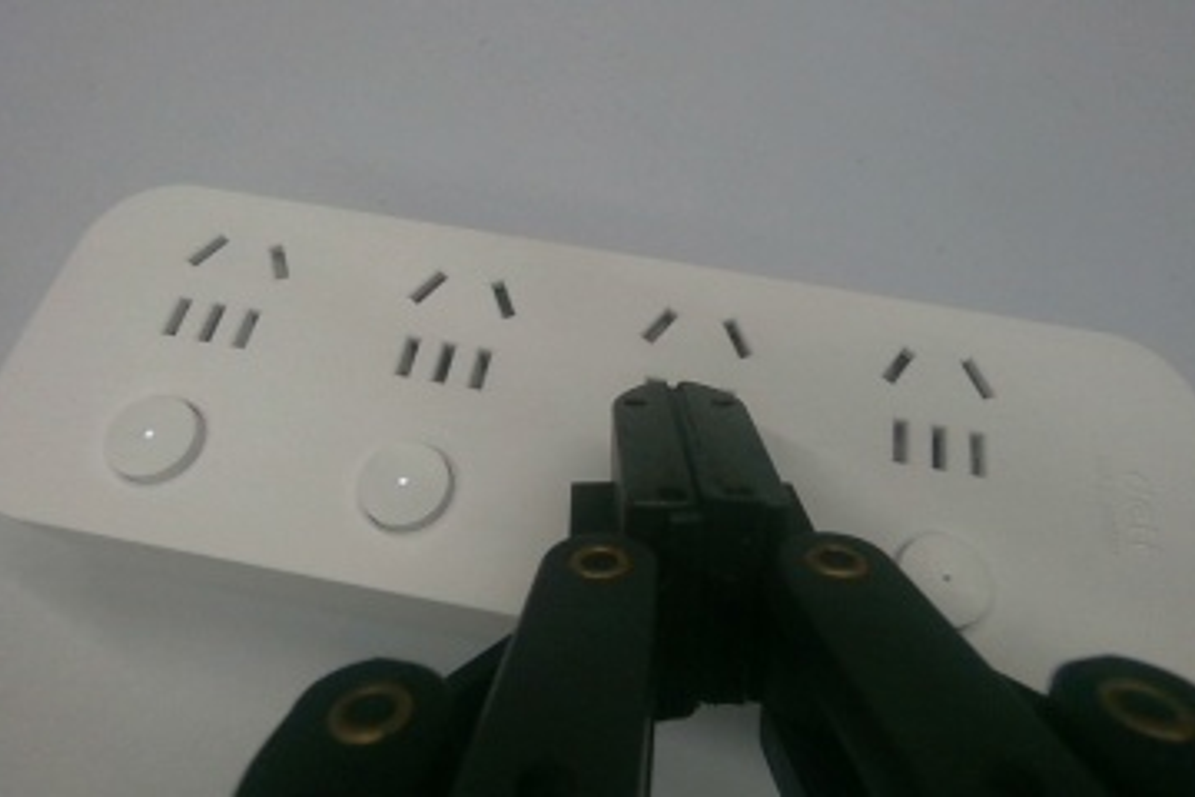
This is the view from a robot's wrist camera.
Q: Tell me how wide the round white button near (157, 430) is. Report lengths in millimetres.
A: 15
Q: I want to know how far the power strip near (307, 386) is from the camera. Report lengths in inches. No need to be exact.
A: 5
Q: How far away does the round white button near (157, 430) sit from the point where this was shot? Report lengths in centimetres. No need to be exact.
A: 11
